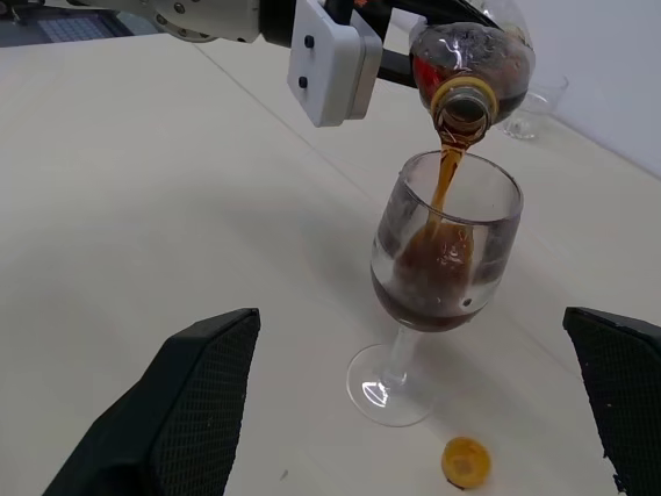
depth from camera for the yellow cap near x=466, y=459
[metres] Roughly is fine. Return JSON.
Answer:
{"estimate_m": 0.29}
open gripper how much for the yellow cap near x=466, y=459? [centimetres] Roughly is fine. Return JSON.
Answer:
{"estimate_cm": 3}
